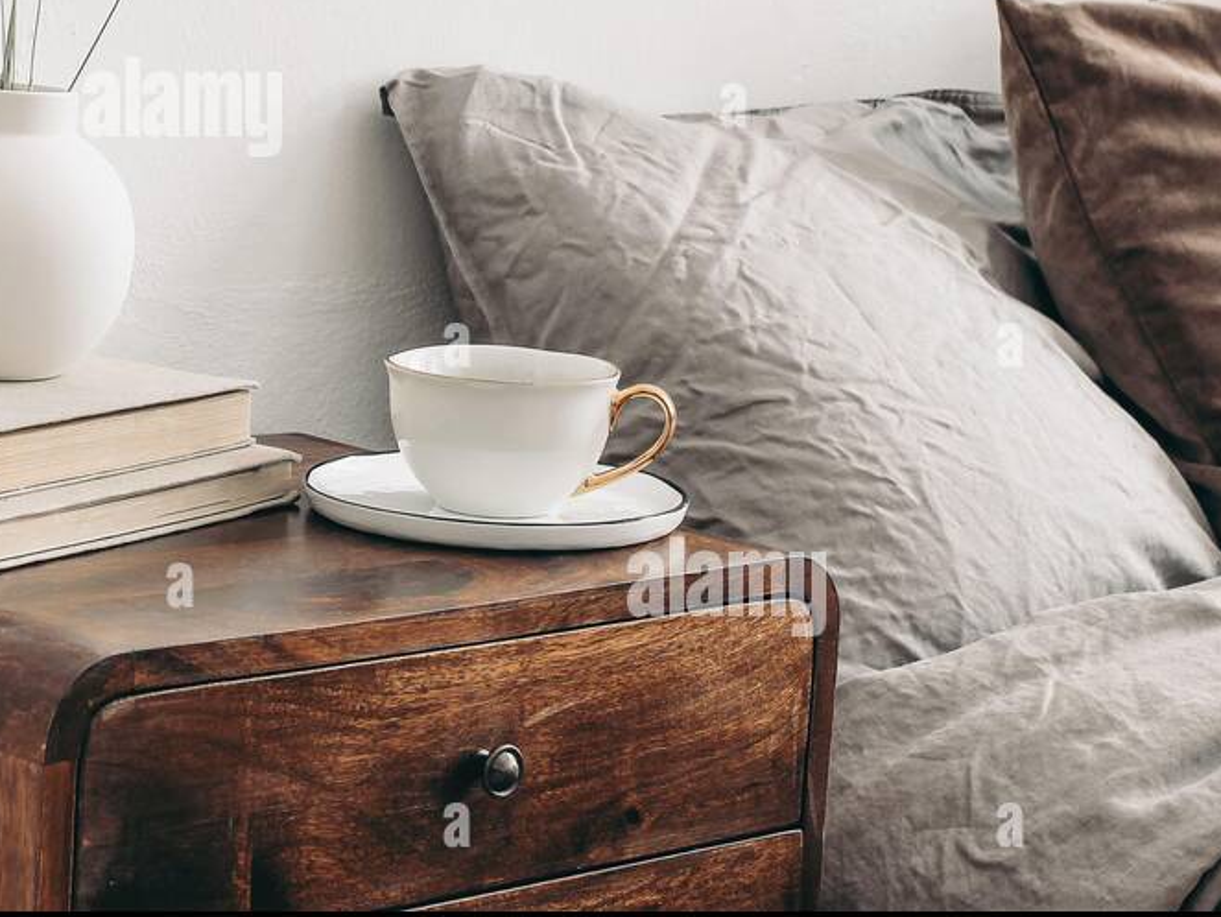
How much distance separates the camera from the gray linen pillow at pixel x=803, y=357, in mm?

About 1511 millimeters.

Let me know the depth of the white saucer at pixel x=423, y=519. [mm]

About 1345 millimeters.

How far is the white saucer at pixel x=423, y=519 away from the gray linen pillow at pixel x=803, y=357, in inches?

About 9.8 inches.

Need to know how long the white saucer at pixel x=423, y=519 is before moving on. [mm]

About 146 millimeters.

